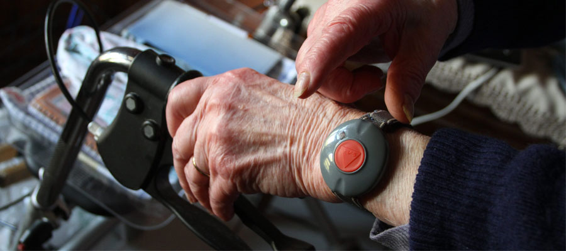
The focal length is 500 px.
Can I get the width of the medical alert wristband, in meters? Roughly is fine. 0.04 m.
